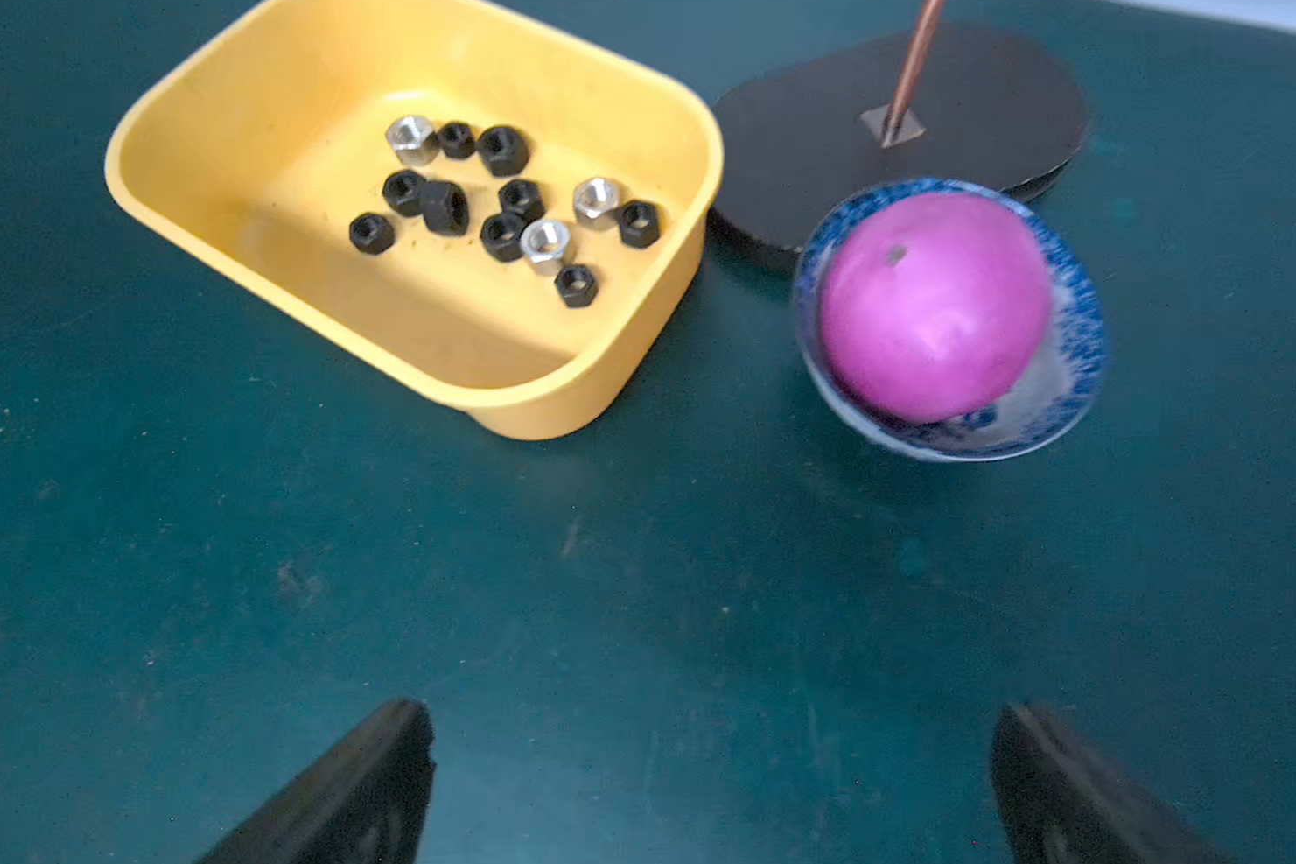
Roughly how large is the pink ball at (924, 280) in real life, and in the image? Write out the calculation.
Actual size ≈ 7.6 cm
Edge pixels: (896, 203), (972, 409)
Size in the image = √((972 - 896)² + (409 - 203)²) = 220 px
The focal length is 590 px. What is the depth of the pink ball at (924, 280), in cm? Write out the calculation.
Depth = focal length × actual size / size in the image = 590 × 7.6 / 220 = 20.4 cm
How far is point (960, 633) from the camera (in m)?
0.23
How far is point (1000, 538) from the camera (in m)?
0.25
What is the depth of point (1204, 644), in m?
0.23
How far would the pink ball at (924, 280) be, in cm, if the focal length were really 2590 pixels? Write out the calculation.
Depth = focal length × actual size / size in the image = 2590 × 7.6 / 220 = 89.5 cm
